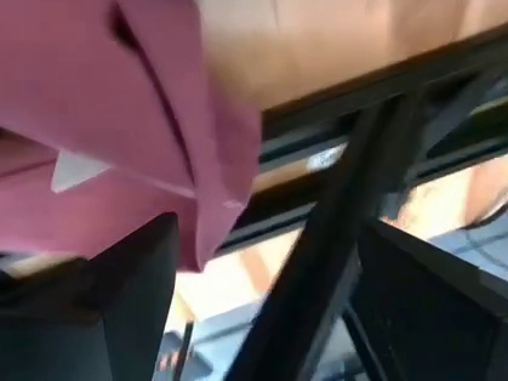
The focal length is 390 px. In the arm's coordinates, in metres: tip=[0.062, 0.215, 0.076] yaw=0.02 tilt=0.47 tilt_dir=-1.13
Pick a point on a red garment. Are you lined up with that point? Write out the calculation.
Red garment: at (27, 34)
Spot straight below the gripper: (226, 91)
Gap right in the picture ≈ -0.061 m
Gap up in the picture ≈ 0.036 m
Picture right, in the arm's axes = (cos(yaw), sin(yaw)) = (cos(0.02), sin(0.02)) = (1.000, 0.020)
Picture up, in the arm's axes = (-sin(yaw), cos(yaw)) = (-0.020, 1.000)
Move = gap right × picture right + gap up × picture up = -0.061 × (1.000, 0.020) + 0.036 × (-0.020, 1.000) = (-0.062, 0.035) m
New position = tip + move = (0.062, 0.215) + (-0.062, 0.035) = (0.000, 0.250) m
Distance to move = √((-0.062)² + 0.035²) = 0.071 m
Lined up (within 0.02 m)? 0.071 ≥ 0.02, so no
